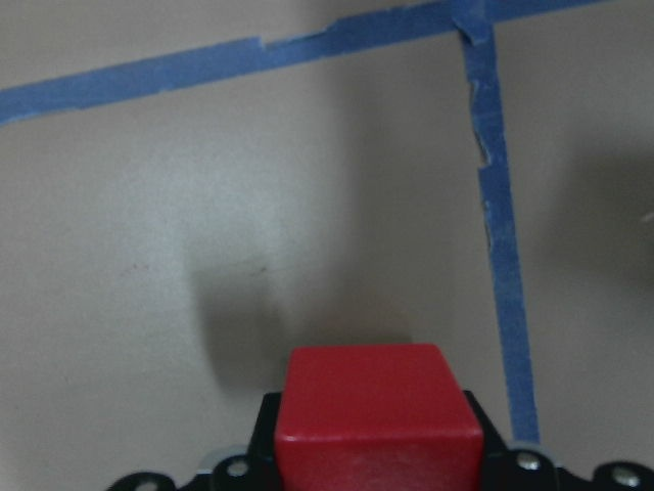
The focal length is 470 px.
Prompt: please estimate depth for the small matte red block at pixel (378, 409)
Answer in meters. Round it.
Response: 0.12 meters

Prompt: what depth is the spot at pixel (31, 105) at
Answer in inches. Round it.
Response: 6 inches

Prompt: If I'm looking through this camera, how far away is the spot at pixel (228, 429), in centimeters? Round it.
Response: 17 centimeters

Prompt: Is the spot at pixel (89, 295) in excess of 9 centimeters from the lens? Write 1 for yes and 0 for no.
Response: 1

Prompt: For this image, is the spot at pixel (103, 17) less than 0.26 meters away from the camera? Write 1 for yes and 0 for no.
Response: 1

